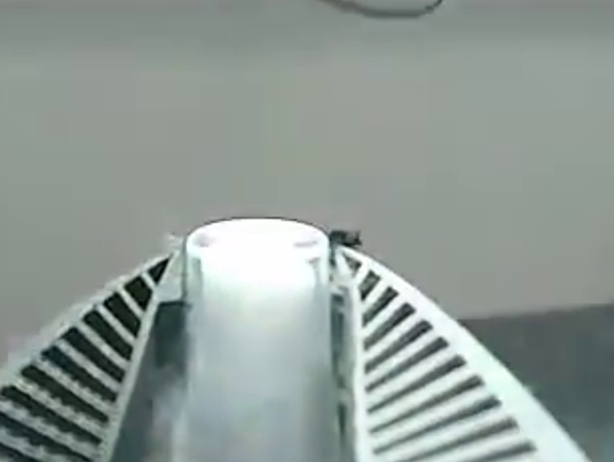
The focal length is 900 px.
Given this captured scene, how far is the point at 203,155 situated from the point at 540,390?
264 mm

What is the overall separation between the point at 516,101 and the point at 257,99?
6.10 inches

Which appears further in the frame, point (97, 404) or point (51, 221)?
point (51, 221)

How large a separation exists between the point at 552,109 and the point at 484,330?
0.548 ft

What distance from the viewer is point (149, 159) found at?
0.48m

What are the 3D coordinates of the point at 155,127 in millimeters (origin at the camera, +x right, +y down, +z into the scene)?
(-80, -54, 473)

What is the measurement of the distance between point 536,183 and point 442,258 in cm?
7.4

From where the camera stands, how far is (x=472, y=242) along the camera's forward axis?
1.929ft

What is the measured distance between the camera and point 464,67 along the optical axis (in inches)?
19.89

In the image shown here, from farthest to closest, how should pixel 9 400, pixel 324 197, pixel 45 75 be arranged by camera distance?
1. pixel 324 197
2. pixel 45 75
3. pixel 9 400

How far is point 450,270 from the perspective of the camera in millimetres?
598

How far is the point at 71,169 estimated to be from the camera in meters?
0.47

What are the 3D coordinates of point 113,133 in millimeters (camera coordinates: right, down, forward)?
(-102, -51, 468)

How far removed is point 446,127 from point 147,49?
0.18 metres

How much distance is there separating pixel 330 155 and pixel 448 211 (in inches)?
3.70

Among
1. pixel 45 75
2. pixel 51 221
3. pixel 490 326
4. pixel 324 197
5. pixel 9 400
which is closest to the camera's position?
pixel 9 400

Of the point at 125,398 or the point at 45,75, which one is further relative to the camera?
the point at 45,75

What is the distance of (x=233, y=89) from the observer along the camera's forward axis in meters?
0.47

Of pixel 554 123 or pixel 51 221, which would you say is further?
pixel 554 123

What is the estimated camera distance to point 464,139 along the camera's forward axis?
53.7cm

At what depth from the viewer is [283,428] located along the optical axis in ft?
0.39

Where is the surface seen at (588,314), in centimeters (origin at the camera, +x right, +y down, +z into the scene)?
(19.6, 5.7, 66.3)

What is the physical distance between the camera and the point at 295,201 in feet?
1.74
